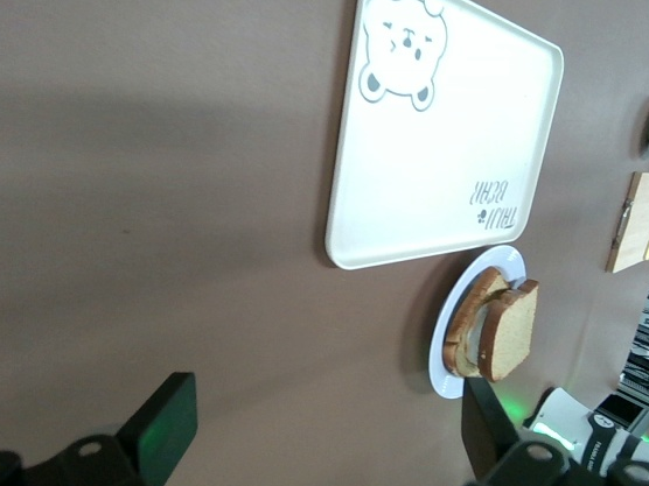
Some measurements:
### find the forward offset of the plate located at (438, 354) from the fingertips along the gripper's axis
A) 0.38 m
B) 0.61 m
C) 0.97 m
A

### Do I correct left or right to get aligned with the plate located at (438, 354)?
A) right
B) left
A

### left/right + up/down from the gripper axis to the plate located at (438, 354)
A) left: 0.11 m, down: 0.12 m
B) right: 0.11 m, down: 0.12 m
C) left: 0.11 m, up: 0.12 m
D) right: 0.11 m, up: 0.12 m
B

